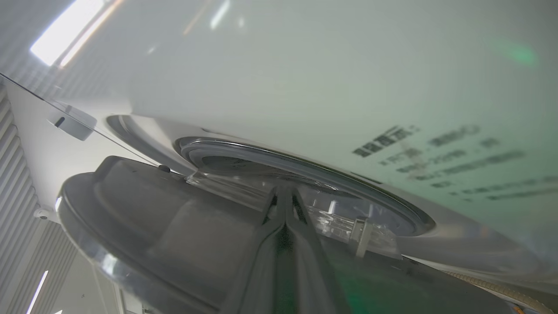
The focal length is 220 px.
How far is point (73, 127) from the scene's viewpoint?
230 mm
